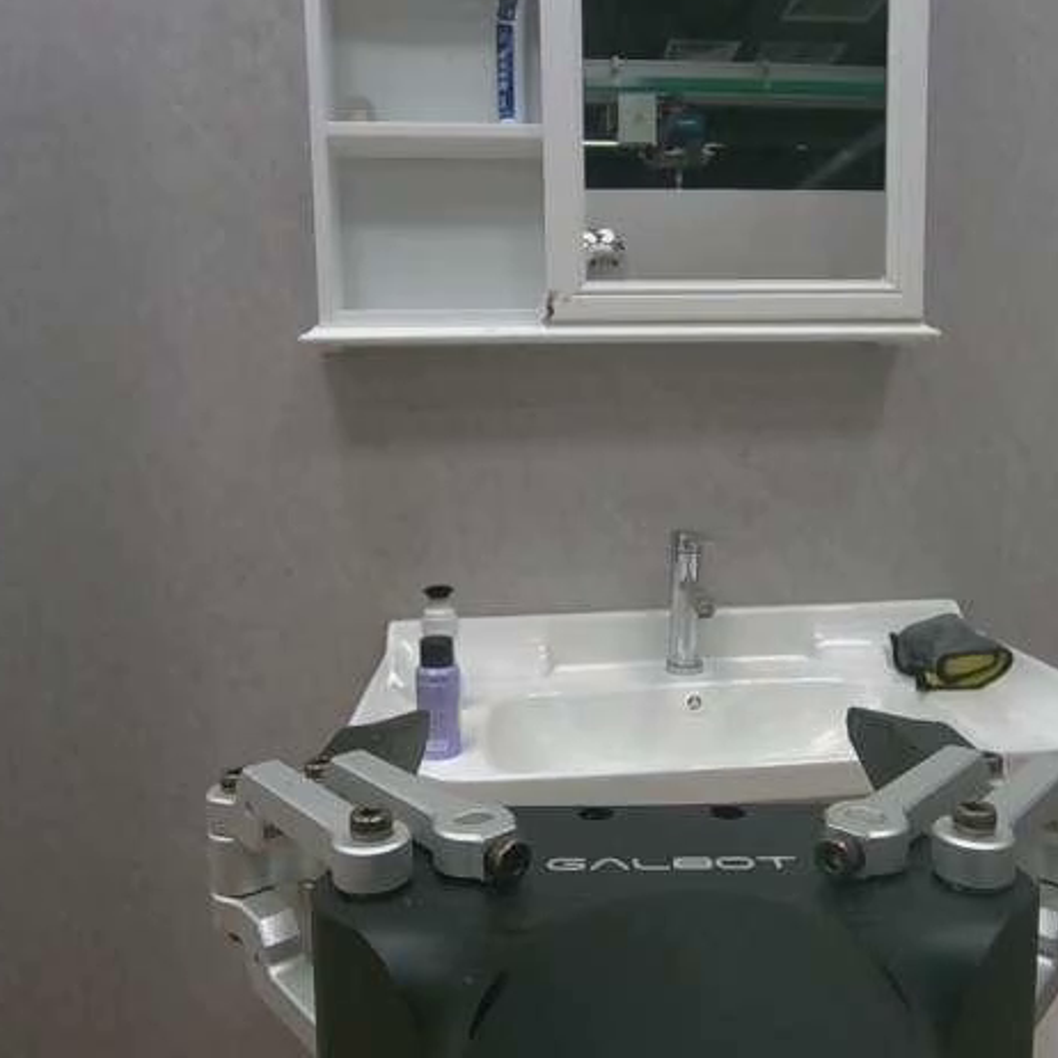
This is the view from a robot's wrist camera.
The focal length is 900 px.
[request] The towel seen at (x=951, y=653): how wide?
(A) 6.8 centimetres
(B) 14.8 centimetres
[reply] (B) 14.8 centimetres
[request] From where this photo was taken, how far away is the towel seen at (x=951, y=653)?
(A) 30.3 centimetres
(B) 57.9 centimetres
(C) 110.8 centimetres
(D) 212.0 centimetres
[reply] (C) 110.8 centimetres
